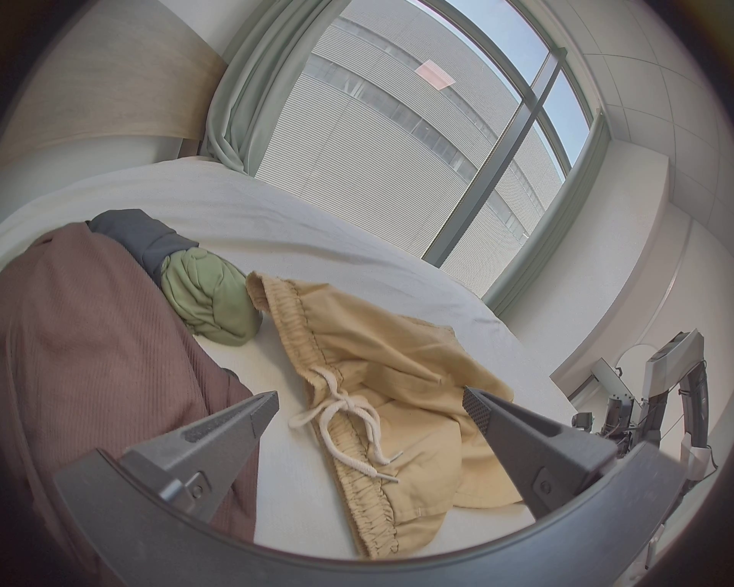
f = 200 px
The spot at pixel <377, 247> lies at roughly 33.7 in from the camera.
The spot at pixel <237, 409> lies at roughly 2.5 in from the camera.
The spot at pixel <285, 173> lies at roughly 37.0 in from the camera.
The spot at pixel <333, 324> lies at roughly 6.7 in from the camera.
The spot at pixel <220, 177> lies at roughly 21.6 in from the camera.
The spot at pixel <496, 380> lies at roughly 9.8 in from the camera.
